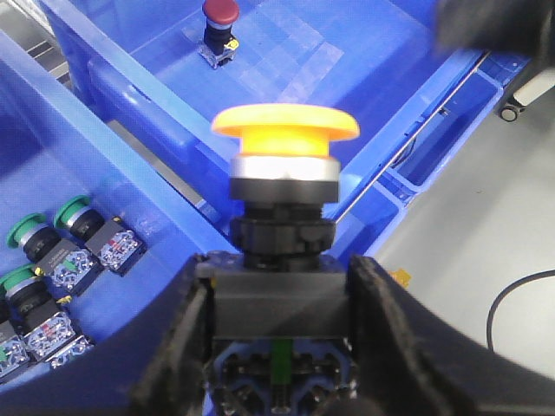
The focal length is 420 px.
Query: If the blue crate at [362, 58] were knocked straight sideways toward the farther of the photo's left and right edges, which edge would it head for, right or left?
(A) left (B) right
Result: (A) left
Query: Suppose two grippers wait at opposite side edges of the image. Which one, right or left, has the longer reach to the blue crate at [362, 58]?
(A) left (B) right
Result: (A) left
